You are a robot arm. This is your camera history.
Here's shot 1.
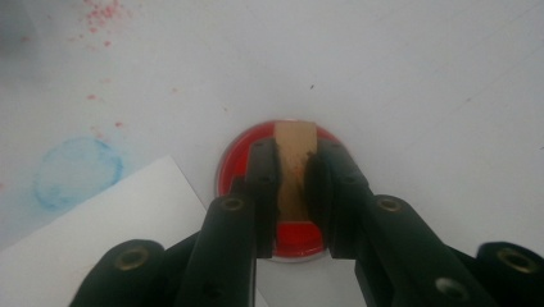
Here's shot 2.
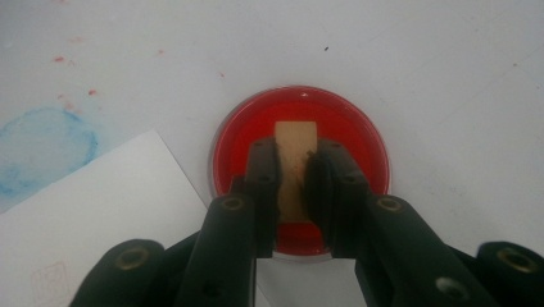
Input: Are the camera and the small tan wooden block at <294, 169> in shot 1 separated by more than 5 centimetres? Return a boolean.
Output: true
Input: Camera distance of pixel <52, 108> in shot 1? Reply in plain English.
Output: Maybe 17.7 centimetres.
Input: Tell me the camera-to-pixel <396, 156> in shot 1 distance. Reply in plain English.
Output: Depth: 17.5 centimetres.
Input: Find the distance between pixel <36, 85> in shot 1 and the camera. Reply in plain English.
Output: Estimated at 18.3 centimetres.
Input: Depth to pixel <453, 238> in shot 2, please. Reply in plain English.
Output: It's roughly 12.8 centimetres from the lens.
